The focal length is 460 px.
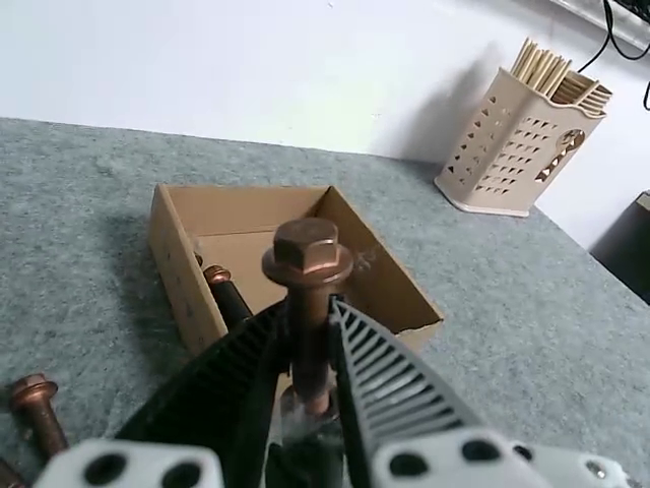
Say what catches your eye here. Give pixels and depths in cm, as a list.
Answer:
- beige perforated holder (518,142): 55.4 cm
- copper bolt (307,257): 10.6 cm

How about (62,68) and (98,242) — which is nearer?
(98,242)

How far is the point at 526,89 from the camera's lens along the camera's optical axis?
52.4 centimetres

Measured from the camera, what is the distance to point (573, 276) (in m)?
0.570

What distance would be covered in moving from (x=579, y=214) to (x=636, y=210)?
21.7 centimetres

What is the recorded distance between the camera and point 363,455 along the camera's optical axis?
8.0cm

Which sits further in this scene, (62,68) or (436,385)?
(62,68)

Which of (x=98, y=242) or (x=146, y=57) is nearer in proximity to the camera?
(x=98, y=242)

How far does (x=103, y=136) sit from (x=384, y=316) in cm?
29.9

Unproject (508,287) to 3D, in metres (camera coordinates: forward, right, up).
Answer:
(0.486, 0.193, -0.048)

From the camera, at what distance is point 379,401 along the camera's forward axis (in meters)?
0.092

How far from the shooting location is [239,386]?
0.330 feet

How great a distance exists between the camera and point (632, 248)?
1.105m

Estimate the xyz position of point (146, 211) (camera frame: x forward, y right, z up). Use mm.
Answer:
(361, -140, 24)

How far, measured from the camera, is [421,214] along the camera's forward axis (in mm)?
543

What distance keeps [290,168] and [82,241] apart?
0.805ft

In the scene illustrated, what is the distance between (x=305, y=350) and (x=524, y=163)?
54.6 cm

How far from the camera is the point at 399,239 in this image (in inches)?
18.77
